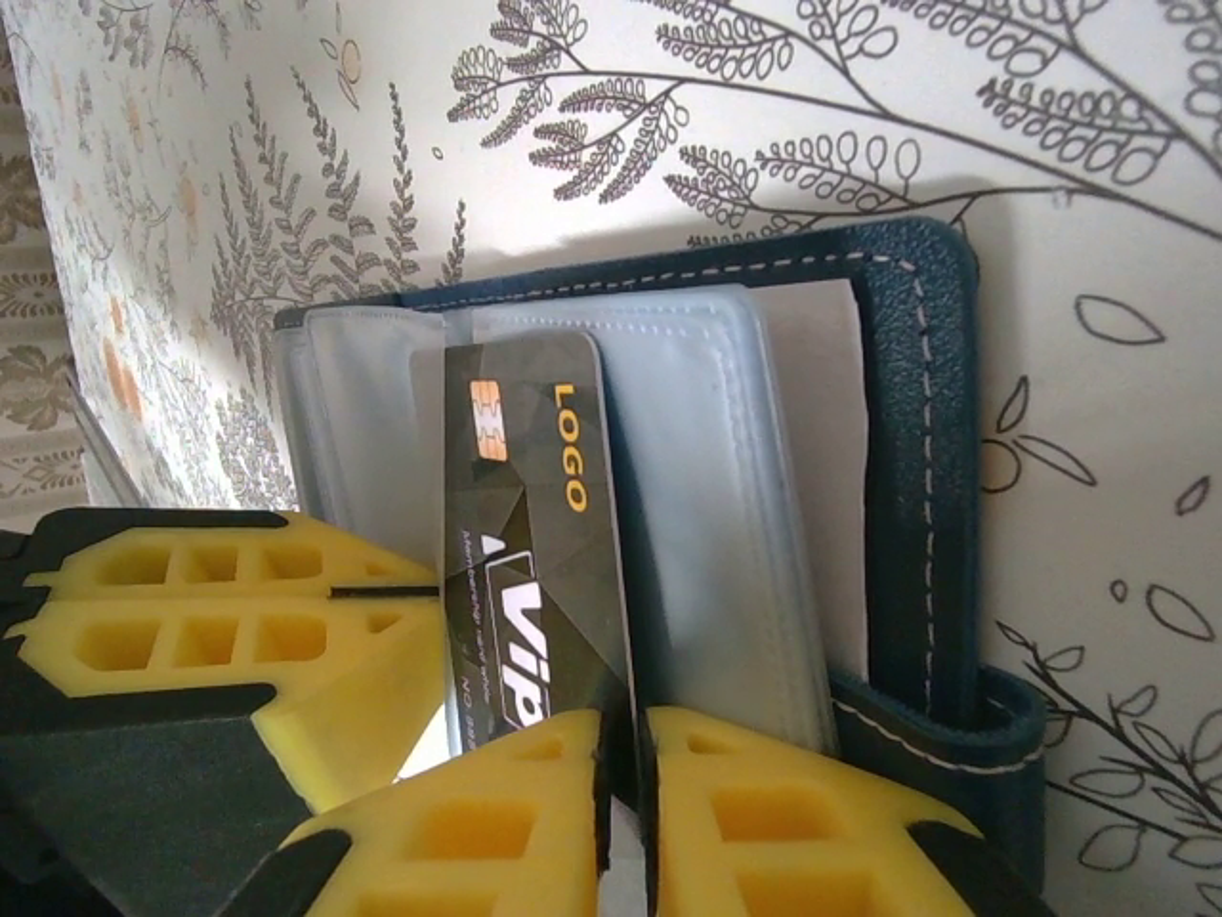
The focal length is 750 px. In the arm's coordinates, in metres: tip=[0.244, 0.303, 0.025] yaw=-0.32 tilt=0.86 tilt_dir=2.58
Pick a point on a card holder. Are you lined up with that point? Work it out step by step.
Card holder: at (917, 478)
Where the gripper would land if lowered straight down: (703, 697)
Offset right in the picture ≈ 0.029 m
Offset up in the picture ≈ 0.038 m
Picture right, in the arm's axes = (cos(yaw), sin(yaw)) = (cos(-0.32), sin(-0.32)) = (0.949, -0.315)
Picture up, in the arm's axes = (-sin(yaw), cos(yaw)) = (0.315, 0.949)
Move = offset right · picture right + offset up · picture up = 0.029 · (0.949, -0.315) + 0.038 · (0.315, 0.949) = (0.039, 0.027) m
New position = tip + move = (0.244, 0.303) + (0.039, 0.027) = (0.283, 0.330) m
Distance to move = √(0.039² + 0.027²) = 0.047 m
Lined up (within 0.02 m)? 0.047 ≥ 0.02, so no
